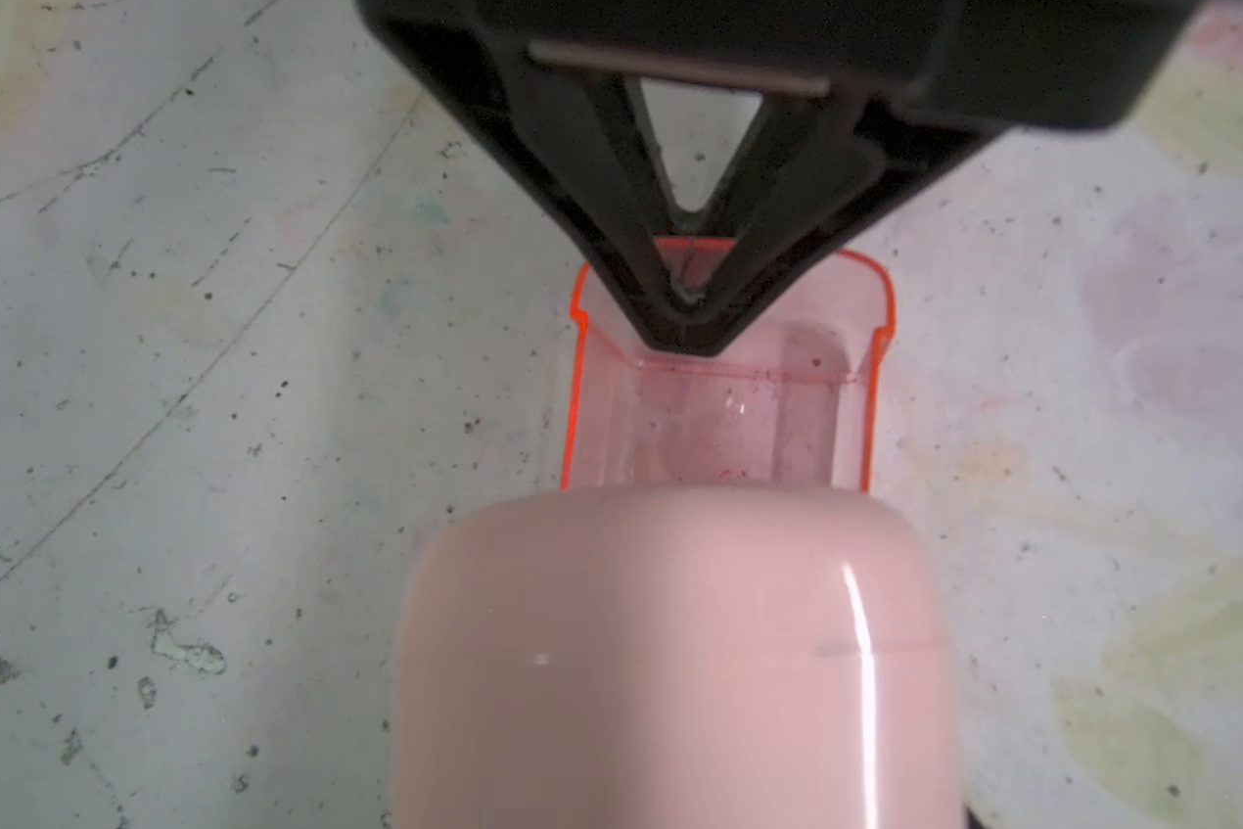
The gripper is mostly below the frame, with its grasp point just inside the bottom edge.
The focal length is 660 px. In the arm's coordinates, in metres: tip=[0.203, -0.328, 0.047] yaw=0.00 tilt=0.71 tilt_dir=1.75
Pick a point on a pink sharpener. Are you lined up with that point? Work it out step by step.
Pink sharpener: pixel (679, 764)
Going straight down, the gripper lands at: (701, 811)
Error right in the image ≈ 0.006 m, after correcting for the viewing angle (in raw pixels, the point is left of the landing spot)
Error up in the image ≈ 0.016 m
Image right, in the arm's axes = (cos(yaw), sin(yaw)) = (cos(0.00), sin(0.00)) = (1.000, 0.000)
Image up, in the arm's axes = (-sin(yaw), cos(yaw)) = (0.000, 1.000)
Move = error right × image right + error up × image up = 0.006 × (1.000, 0.000) + 0.016 × (0.000, 1.000) = (0.006, 0.016) m
New position = tip + move = (0.203, -0.328) + (0.006, 0.016) = (0.209, -0.312) m
Length of the move = √(0.006² + 0.016²) = 0.017 m
Lined up (within 0.02 m)? 0.017 < 0.02, so yes
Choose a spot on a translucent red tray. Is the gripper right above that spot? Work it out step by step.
Translucent red tray: pixel (719, 419)
Going straight down, the gripper lands at: (701, 811)
Error right in the image ≈ -0.001 m
Error up in the image ≈ 0.063 m
Image right, in the arm's axes = (cos(yaw), sin(yaw)) = (cos(0.00), sin(0.00)) = (1.000, 0.000)
Image up, in the arm's axes = (-sin(yaw), cos(yaw)) = (0.000, 1.000)
Move = error right × image right + error up × image up = -0.001 × (1.000, 0.000) + 0.063 × (0.000, 1.000) = (-0.001, 0.063) m
New position = tip + move = (0.203, -0.328) + (-0.001, 0.063) = (0.202, -0.265) m
Length of the move = √((-0.001)² + 0.063²) = 0.063 m
Lined up (within 0.02 m)? 0.063 ≥ 0.02, so no
